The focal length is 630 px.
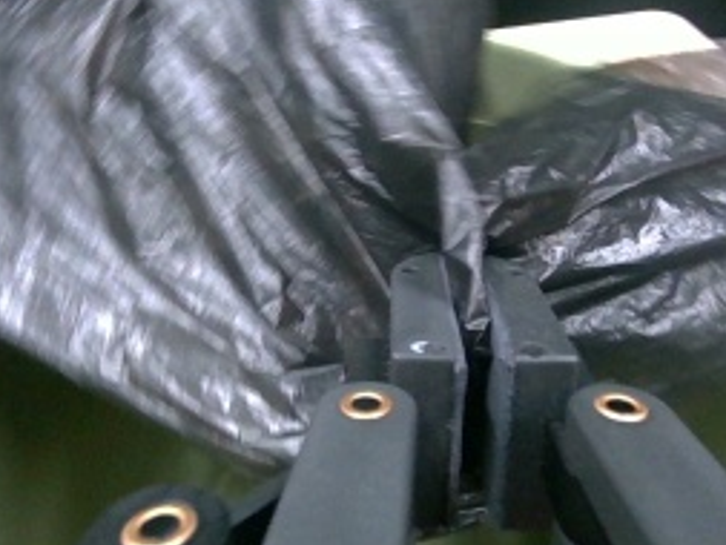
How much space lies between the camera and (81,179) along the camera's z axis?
130 millimetres

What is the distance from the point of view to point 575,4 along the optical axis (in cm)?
120.9

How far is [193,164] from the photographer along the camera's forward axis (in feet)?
0.429

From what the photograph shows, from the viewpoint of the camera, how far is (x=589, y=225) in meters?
0.117

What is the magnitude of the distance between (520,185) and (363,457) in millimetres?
78

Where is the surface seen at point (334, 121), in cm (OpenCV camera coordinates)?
(-0.6, -3.1, 12.7)

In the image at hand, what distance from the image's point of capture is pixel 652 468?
0.058m

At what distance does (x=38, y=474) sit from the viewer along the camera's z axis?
0.166 metres

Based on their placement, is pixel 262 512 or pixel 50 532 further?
pixel 50 532

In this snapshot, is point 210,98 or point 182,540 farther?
point 210,98

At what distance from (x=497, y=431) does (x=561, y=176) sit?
0.065 metres

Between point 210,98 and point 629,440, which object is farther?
point 210,98

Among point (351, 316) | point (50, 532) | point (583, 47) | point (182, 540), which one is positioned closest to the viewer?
point (182, 540)

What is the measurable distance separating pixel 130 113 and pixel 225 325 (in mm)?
56

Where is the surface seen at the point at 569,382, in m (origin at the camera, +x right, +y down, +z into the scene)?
(0.025, 0.013, 0.074)

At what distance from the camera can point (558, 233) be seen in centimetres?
11.8

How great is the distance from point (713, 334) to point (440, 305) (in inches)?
2.24

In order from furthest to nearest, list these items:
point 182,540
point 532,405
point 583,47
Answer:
point 583,47 → point 532,405 → point 182,540

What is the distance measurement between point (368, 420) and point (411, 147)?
66mm

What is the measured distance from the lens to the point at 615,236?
11.5 centimetres

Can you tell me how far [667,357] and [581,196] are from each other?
3.4cm

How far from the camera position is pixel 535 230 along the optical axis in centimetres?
11.9

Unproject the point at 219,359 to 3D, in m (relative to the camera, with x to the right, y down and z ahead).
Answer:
(-0.025, 0.016, 0.113)
